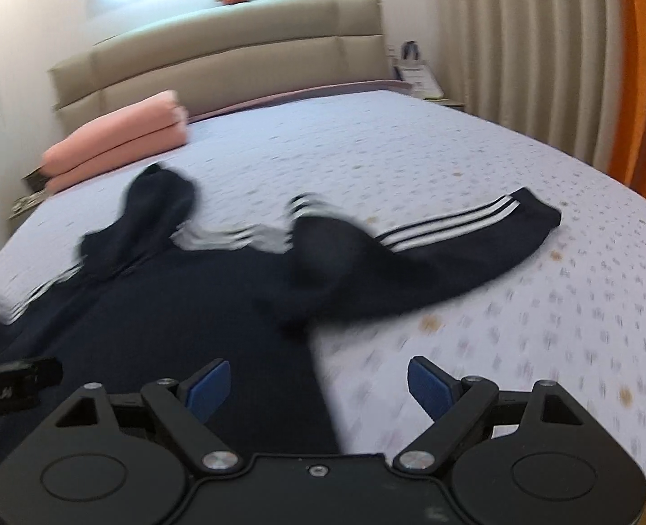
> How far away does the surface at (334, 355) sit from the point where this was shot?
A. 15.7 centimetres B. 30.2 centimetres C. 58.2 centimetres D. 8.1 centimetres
B. 30.2 centimetres
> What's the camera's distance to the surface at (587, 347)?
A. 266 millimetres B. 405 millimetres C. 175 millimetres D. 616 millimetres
A. 266 millimetres
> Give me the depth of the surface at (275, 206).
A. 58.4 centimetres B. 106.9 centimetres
A. 58.4 centimetres
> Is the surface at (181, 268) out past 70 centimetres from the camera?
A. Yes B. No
B. No
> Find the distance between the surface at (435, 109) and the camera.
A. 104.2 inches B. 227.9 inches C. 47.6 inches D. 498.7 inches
C. 47.6 inches
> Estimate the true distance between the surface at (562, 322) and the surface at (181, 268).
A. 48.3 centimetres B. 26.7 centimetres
A. 48.3 centimetres
